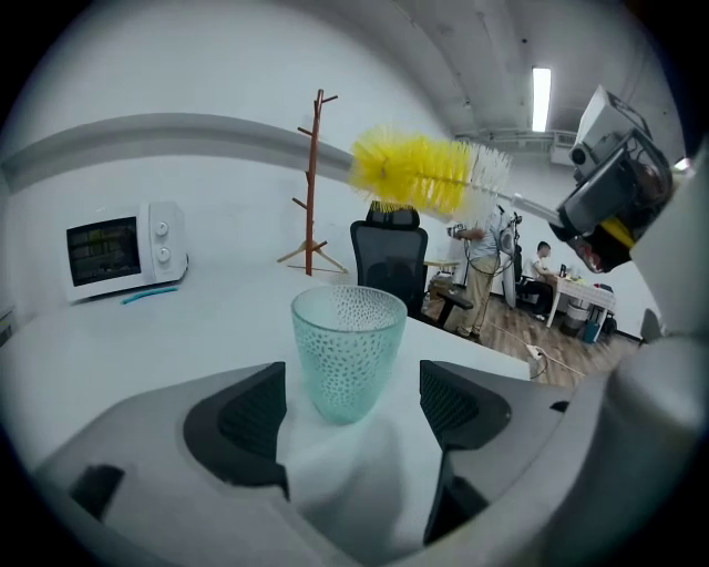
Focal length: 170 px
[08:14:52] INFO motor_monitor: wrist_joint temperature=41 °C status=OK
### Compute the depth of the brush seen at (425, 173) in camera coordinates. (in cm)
8.5 cm

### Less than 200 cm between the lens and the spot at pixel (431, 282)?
no

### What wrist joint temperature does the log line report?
41 °C

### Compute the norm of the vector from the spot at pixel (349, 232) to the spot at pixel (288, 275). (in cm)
84.0 cm

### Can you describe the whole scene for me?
A gripper reaches over a white tabletop toward a translucent cup, while another robotic gripper at the right holds a yellow and white bristle brush. A white microwave sits on the left, with a wooden coat stand and a black office chair behind the table. In the background on the right, one person is standing and another is sitting near a table in a room with a wood-look floor.

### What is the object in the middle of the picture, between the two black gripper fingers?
A translucent pale green cup

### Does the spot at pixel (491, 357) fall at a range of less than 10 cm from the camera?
no

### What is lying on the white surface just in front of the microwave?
A thin blue curved object

